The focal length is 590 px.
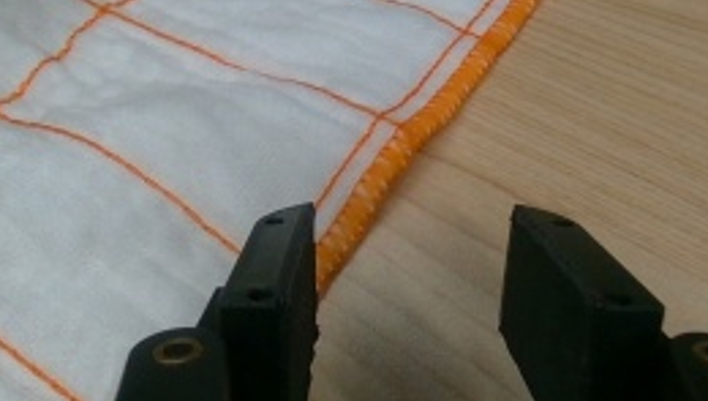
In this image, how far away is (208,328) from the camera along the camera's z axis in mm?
78

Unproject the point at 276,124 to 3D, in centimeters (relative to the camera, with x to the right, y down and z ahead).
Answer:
(-1.9, -1.9, 14.8)

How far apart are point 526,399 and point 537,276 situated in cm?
4.3

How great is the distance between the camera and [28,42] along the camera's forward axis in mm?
163

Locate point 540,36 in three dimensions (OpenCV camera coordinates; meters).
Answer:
(0.053, -0.046, 0.169)

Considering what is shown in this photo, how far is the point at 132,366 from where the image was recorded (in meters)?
0.07

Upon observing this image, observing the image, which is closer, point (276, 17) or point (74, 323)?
point (74, 323)

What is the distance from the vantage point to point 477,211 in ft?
0.45

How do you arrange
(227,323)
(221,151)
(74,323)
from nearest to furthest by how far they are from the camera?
1. (227,323)
2. (74,323)
3. (221,151)

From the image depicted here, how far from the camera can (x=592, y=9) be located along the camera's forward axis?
0.576ft

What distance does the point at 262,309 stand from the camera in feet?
0.23

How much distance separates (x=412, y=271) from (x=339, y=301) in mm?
18

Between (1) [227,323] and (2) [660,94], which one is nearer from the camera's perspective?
(1) [227,323]

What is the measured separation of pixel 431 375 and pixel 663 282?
56 mm

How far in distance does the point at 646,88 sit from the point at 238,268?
0.13 m

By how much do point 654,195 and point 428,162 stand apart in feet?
0.18

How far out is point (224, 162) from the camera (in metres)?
0.14

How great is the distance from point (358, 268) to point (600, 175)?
6.4 cm

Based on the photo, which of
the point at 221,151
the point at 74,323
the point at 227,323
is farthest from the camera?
the point at 221,151

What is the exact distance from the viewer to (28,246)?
13.0cm

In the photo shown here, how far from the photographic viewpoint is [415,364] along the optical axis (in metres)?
0.12

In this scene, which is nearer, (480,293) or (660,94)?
(480,293)

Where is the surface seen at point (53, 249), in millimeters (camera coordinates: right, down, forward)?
(-66, 11, 129)
